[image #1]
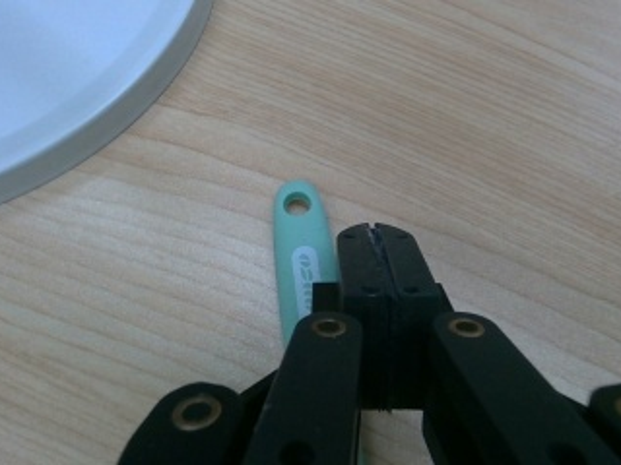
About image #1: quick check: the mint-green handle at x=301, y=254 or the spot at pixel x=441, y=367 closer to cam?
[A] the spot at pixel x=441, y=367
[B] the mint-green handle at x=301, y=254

A

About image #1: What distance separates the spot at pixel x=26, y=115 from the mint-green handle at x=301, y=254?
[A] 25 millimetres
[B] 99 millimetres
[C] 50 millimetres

B

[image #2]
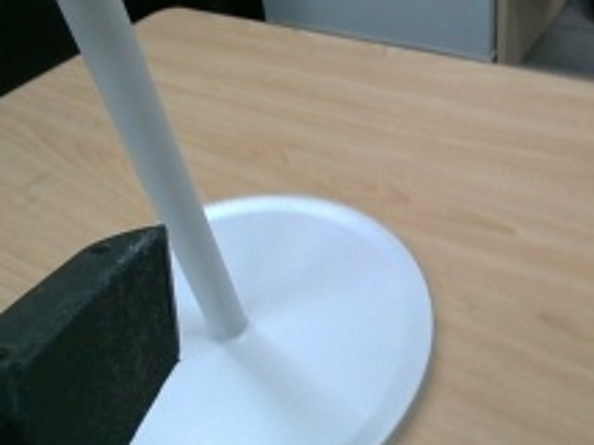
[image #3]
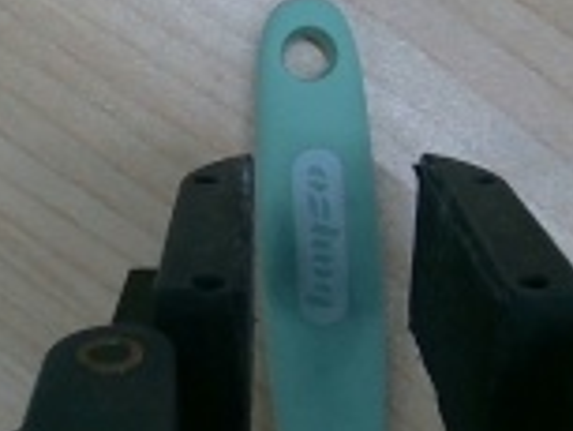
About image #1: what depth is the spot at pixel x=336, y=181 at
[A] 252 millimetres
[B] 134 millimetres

B

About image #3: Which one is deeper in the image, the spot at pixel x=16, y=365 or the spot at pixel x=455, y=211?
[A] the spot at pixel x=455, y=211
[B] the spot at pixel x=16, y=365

B

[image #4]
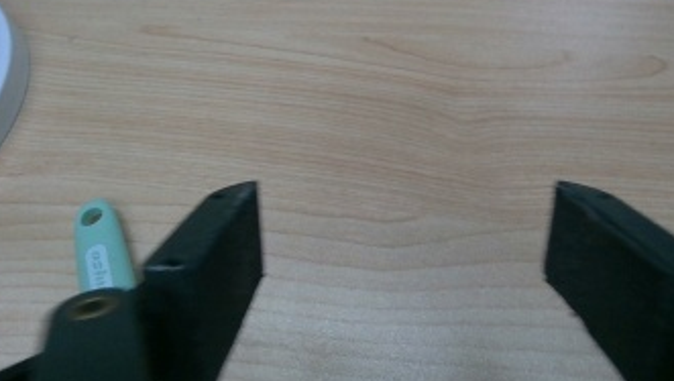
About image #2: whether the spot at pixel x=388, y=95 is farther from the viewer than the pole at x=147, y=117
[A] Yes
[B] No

A

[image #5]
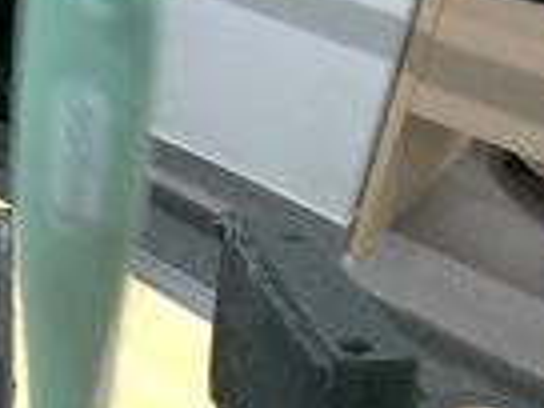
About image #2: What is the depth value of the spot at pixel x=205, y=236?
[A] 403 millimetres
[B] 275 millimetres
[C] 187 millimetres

B

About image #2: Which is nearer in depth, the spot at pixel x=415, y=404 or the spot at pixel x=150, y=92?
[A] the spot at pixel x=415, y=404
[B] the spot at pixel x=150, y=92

B

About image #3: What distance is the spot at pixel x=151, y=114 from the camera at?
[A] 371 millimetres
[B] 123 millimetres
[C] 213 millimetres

B

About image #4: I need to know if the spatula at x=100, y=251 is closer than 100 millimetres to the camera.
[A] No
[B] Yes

A

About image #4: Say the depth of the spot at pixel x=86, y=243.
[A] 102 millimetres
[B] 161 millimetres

B

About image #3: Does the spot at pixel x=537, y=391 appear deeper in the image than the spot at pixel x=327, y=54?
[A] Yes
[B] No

B

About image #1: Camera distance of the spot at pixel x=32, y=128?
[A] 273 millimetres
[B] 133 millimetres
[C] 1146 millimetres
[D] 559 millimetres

B

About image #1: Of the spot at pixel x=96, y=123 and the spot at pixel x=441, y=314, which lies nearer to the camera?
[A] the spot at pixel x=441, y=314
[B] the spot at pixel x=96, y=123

A

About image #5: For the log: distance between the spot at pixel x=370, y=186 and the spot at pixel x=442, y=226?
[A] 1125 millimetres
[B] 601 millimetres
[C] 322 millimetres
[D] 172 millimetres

C

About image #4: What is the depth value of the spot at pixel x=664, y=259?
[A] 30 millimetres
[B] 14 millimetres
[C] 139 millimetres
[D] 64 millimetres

D

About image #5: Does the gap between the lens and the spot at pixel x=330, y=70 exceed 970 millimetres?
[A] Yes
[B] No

A

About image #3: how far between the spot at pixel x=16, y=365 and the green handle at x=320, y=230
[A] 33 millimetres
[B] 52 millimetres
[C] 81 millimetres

B

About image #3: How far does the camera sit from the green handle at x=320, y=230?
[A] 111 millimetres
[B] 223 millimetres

A

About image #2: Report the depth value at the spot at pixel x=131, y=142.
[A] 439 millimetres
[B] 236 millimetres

B

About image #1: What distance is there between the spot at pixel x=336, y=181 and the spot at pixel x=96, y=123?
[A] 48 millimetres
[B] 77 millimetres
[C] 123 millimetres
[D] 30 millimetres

B

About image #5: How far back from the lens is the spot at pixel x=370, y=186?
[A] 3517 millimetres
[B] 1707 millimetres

B

